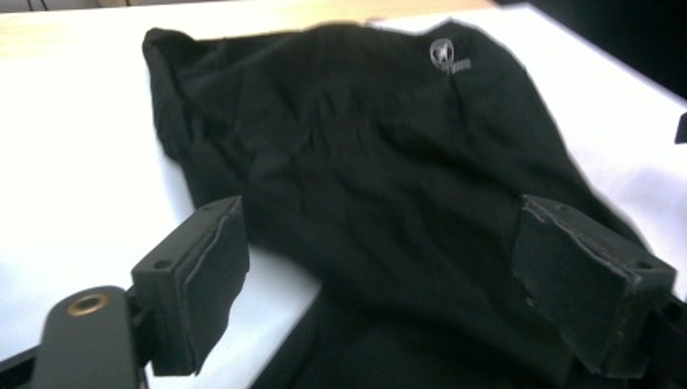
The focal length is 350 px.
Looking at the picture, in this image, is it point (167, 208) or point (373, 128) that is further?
point (373, 128)

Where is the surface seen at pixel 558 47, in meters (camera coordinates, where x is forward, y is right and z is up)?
(0.436, 0.268, 0.184)

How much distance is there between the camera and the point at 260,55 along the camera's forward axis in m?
0.263

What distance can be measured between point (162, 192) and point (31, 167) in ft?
0.213

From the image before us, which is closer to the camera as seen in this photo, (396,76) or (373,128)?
(373,128)

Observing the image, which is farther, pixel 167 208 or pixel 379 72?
pixel 379 72

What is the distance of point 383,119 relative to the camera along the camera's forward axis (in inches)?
10.06

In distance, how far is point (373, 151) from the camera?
0.234 meters

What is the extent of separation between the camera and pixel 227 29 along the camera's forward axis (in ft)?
1.065

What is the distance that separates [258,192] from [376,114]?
0.115 m

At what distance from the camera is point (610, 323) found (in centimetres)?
6.4

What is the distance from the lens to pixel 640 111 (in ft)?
1.241

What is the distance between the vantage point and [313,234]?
0.182 metres

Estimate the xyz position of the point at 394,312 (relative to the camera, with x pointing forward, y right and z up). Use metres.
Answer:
(0.165, 0.024, -0.055)

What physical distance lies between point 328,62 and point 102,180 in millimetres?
180

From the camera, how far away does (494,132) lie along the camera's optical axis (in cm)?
26.6

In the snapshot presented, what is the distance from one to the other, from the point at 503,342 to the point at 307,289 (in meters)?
0.095

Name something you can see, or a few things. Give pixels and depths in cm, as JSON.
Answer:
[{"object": "black cloth", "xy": [389, 185], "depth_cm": 21.5}]
